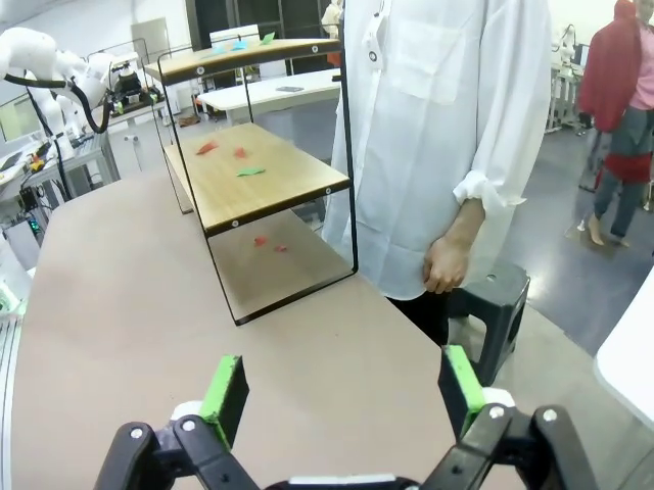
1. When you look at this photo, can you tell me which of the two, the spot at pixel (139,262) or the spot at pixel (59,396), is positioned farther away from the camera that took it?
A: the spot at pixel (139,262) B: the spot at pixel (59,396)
A
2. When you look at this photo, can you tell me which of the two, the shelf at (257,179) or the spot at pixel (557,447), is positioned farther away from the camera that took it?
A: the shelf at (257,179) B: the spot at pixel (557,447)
A
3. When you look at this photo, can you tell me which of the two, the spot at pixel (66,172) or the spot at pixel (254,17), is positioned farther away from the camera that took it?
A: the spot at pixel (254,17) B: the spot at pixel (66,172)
A
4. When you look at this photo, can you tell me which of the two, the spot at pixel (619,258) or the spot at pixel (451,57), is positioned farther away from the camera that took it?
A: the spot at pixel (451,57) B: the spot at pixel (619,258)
B
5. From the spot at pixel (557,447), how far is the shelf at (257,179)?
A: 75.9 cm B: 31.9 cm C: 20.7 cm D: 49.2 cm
D
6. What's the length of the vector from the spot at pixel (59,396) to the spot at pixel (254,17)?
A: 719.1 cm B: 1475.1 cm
A
